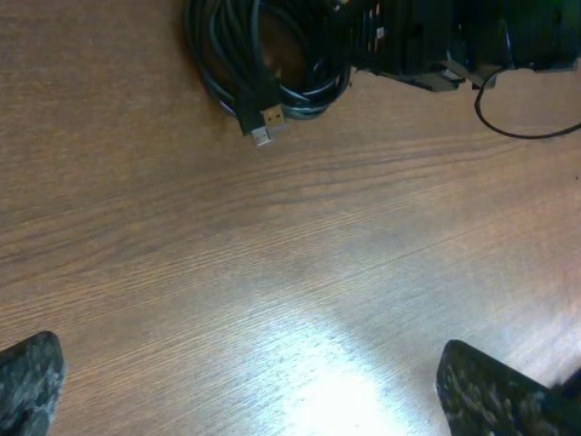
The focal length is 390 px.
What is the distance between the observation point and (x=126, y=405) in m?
0.232

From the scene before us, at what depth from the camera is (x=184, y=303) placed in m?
0.255

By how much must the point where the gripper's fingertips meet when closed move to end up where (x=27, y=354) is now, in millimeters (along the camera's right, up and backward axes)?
(-45, 6, 19)

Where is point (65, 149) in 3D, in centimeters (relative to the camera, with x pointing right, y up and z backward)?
(-13.0, 4.0, -21.7)

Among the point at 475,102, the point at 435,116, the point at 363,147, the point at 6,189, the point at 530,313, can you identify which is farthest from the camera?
the point at 530,313

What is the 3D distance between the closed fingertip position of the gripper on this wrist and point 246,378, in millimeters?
203

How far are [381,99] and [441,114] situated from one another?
85mm

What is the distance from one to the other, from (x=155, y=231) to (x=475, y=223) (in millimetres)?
344

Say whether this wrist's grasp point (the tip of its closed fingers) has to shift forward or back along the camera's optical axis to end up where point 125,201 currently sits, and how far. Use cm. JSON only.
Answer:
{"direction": "forward", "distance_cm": 14.0}

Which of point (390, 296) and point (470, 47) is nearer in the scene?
point (470, 47)

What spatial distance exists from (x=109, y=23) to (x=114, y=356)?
0.204 meters

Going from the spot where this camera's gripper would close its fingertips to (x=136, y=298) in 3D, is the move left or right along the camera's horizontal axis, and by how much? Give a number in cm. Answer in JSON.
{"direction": "left", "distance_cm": 8.7}

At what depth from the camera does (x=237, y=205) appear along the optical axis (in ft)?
0.915

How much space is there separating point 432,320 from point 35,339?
37.8cm

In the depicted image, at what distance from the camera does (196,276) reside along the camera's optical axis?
10.23 inches

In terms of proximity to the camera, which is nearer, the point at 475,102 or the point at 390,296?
the point at 390,296

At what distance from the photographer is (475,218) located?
43.9 cm

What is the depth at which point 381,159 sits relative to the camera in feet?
1.185

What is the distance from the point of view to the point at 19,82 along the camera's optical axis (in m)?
0.205

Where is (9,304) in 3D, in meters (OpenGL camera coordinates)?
(-0.152, -0.047, -0.199)

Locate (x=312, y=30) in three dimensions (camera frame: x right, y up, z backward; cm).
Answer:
(1.6, 14.1, -29.8)

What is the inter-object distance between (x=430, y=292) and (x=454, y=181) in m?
0.119

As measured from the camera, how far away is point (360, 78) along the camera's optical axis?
1.145 feet

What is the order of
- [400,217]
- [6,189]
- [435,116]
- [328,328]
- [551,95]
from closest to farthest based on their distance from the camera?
[6,189] < [328,328] < [400,217] < [435,116] < [551,95]

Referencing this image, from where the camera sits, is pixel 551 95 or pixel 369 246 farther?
pixel 551 95

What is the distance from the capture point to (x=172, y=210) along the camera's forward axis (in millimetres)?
252

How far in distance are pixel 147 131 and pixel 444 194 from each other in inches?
11.79
